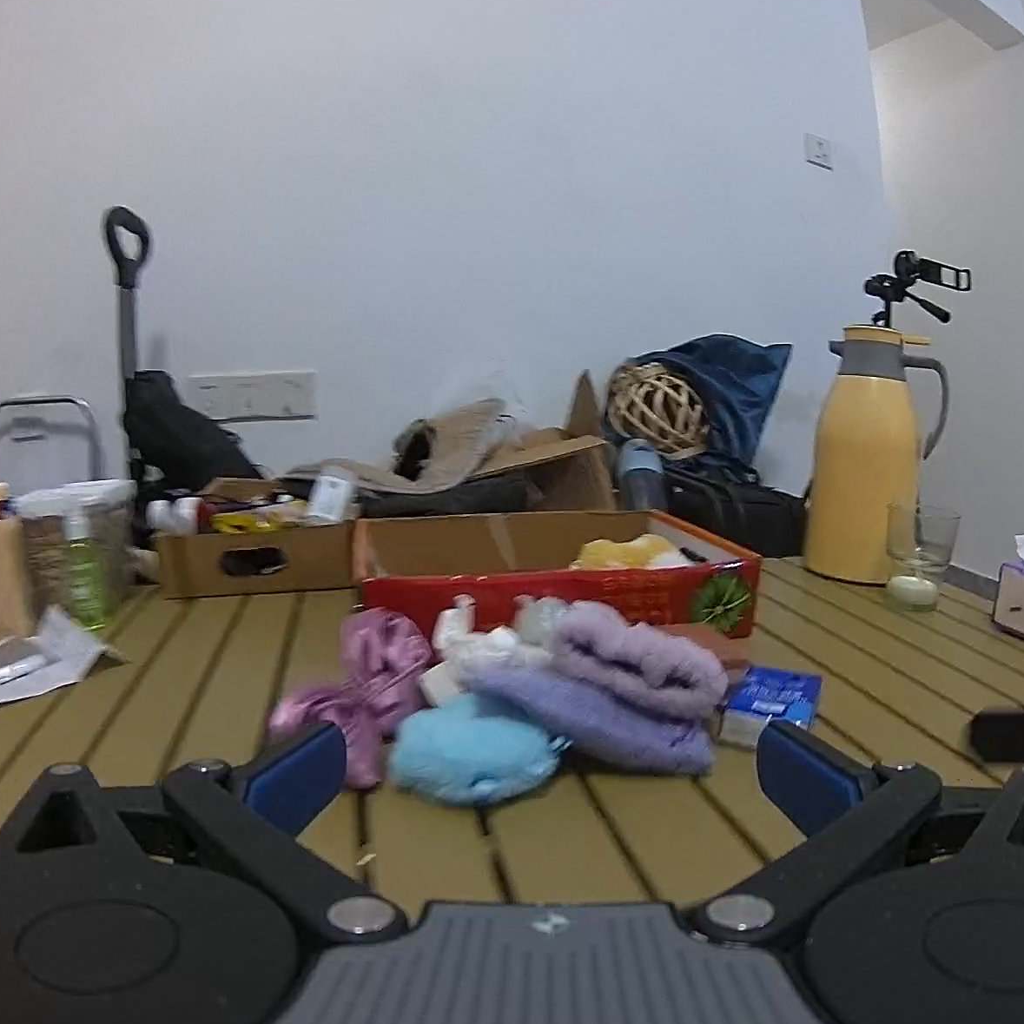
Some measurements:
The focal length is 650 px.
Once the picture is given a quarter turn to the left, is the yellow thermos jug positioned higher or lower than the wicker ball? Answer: higher
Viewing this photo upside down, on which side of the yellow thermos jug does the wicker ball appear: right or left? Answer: right
